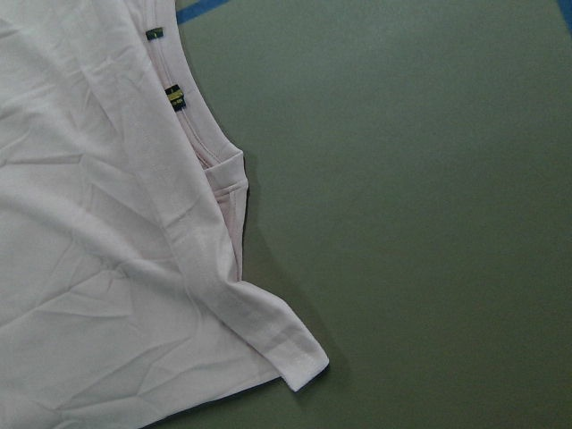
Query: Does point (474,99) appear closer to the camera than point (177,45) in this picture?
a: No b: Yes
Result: b
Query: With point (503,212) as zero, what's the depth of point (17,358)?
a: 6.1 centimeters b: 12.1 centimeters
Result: a
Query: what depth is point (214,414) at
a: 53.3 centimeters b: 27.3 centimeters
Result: b
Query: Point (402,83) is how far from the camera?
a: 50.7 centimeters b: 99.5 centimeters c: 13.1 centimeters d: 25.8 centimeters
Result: d
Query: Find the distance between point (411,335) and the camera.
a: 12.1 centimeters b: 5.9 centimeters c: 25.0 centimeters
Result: c
